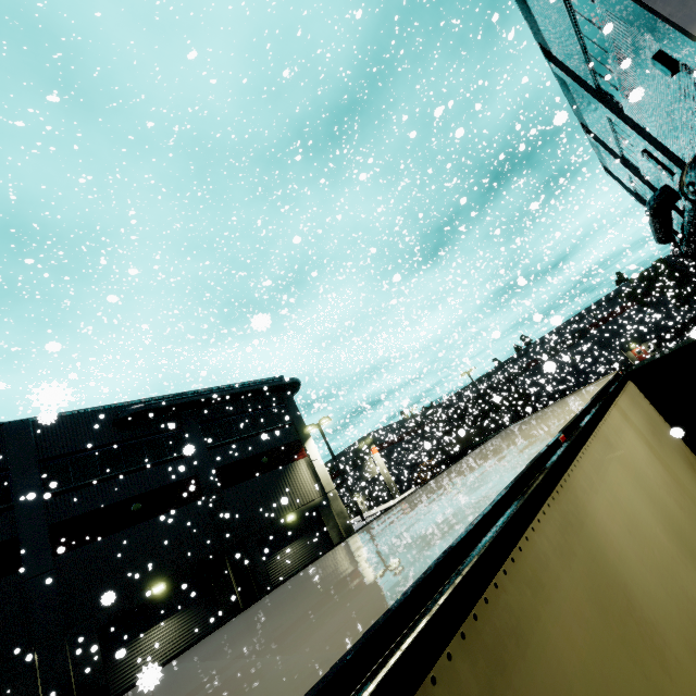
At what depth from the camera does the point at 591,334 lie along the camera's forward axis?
54531mm

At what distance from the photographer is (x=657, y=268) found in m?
48.5

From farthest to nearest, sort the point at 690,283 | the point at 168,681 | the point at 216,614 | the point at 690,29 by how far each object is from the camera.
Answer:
the point at 690,283 → the point at 216,614 → the point at 690,29 → the point at 168,681

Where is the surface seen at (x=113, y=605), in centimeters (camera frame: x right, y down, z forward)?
(-1068, 1172, 1586)

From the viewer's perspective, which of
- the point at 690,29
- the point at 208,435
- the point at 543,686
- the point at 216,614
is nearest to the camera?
the point at 543,686

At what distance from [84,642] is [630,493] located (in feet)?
70.0

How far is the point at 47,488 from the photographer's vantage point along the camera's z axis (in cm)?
1711

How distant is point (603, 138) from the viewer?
18906 millimetres

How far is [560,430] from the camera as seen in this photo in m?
3.38

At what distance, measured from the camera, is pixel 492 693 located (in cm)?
137

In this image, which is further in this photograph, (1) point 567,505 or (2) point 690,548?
(2) point 690,548

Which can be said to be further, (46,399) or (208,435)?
(208,435)

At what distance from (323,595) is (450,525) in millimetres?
929

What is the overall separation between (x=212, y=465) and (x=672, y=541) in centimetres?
2269

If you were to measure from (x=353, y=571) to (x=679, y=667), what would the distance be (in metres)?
2.10

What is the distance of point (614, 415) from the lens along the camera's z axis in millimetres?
4590

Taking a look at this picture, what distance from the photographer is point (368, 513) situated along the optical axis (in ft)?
180

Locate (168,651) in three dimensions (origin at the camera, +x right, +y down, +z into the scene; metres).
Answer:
(-8.50, 14.36, 16.44)

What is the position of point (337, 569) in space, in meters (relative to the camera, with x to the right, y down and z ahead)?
(-0.08, 1.78, 2.80)

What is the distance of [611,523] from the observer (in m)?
2.78

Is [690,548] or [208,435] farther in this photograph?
[208,435]

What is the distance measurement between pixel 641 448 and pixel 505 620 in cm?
411

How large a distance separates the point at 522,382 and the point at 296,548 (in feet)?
173
